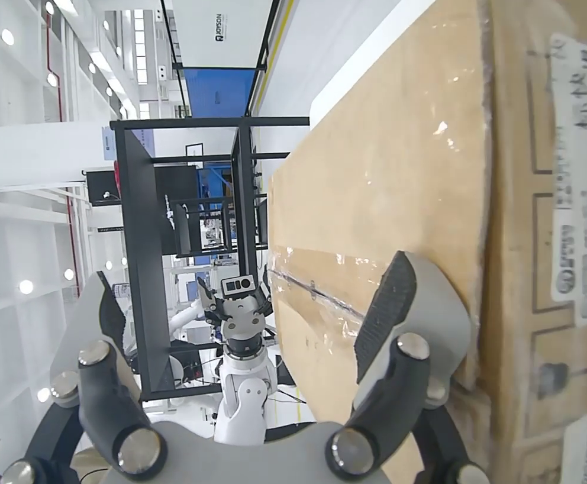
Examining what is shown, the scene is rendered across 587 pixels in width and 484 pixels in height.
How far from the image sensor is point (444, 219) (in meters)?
0.09

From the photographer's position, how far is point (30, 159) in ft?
9.27

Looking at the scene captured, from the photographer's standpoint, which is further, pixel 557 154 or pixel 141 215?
pixel 141 215

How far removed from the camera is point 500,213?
0.247ft

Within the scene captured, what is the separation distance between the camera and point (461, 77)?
0.261ft

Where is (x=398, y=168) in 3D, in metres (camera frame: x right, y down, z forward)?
(0.039, -0.026, 0.110)

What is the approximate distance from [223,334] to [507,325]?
1.384 ft

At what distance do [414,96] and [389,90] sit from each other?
0.01 metres

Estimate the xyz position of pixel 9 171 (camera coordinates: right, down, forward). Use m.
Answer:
(-3.193, -0.784, 2.795)

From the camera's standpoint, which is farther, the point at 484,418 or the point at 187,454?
the point at 484,418

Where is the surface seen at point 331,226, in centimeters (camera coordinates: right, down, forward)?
(2.2, -0.6, 17.3)

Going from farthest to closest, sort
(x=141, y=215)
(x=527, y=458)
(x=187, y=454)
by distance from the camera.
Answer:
(x=141, y=215)
(x=527, y=458)
(x=187, y=454)

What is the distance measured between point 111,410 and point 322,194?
0.15m

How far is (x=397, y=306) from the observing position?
3.35 inches

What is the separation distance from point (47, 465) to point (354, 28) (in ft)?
5.67

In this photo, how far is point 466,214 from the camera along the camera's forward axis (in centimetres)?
8.3

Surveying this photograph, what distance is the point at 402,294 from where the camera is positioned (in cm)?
8.6

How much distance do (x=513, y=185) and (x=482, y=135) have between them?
1.5 cm

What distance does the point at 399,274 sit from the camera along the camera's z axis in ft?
0.30

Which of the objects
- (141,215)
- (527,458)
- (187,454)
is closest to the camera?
(187,454)

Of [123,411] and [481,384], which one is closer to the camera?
[123,411]

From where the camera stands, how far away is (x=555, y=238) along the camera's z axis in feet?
0.26

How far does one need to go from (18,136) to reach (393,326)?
13.889ft
